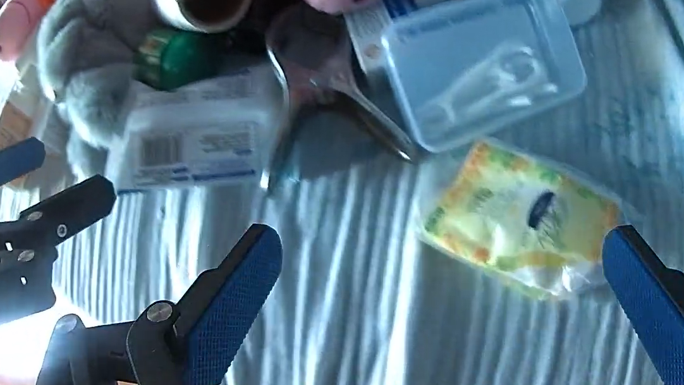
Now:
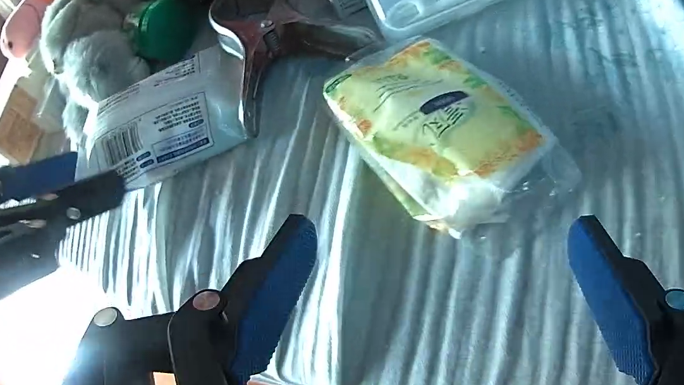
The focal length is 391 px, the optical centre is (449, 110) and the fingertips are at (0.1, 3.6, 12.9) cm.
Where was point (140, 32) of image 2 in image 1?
[161, 70]
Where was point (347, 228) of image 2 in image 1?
[407, 315]
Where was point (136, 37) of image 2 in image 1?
[156, 73]
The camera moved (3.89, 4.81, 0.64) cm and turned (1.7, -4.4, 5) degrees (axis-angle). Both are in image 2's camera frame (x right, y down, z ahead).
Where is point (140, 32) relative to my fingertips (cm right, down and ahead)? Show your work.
In image 1: (161, 70)
Lens distortion: too large to triangulate
Estimated depth ≈ 18.7 cm
Right of the camera ≈ -19.7 cm
Down from the camera ≈ -5.0 cm
Offset = (right, down, depth) - fingertips = (-19.7, -5.0, 18.7) - (0.1, 3.6, 12.9) = (-19.8, -8.6, 5.8) cm
Between the fingers? no
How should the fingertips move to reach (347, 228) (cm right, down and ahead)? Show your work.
In image 1: (407, 315)
Lens distortion: large, but it mostly cancels out here
Without the rotation = (407, 315) rotated by (-1.7, 4.4, -5) degrees = (455, 331)
Disparity in x = 455 - 347 = 108 px
Pixels from centre = 455 - 449 = 6 px
Depth = (focal length × move right - pixels from centre × move ahead) / disparity = (391 × 3.89 - 6 × 0.64) / 108 = (1520.99 - 3.84) / 108 = 1517.15 / 108 = 14.0 cm
Right of the camera ≈ -3.9 cm
Down from the camera ≈ 4.5 cm
Offset = (right, down, depth) - fingertips = (-3.9, 4.5, 14.0) - (0.1, 3.6, 12.9) = (-4.0, 0.9, 1.1) cm
Between the fingers? maybe
